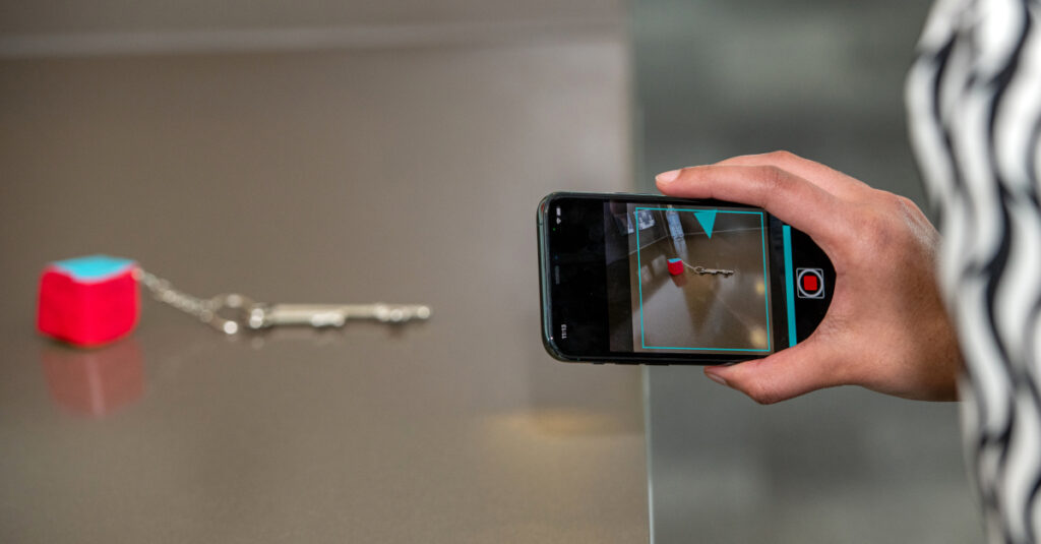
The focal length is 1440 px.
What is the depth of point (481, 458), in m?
0.68
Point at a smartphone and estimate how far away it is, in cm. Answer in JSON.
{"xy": [675, 281], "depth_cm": 61.9}
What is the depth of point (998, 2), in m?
0.41
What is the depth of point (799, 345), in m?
0.62
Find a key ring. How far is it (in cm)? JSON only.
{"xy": [116, 305], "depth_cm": 80.7}
